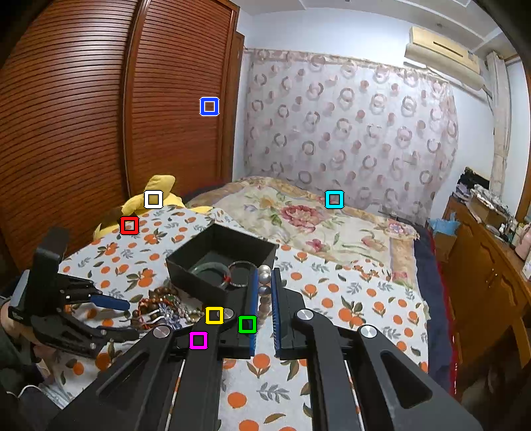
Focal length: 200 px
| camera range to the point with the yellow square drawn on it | 7.7 centimeters |
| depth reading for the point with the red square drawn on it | 43.4 centimeters |
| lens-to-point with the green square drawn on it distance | 7.6 centimeters |
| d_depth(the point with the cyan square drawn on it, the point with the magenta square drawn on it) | 203.1 centimeters |
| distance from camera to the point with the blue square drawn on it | 110.8 centimeters |
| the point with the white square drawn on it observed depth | 65.4 centimeters |
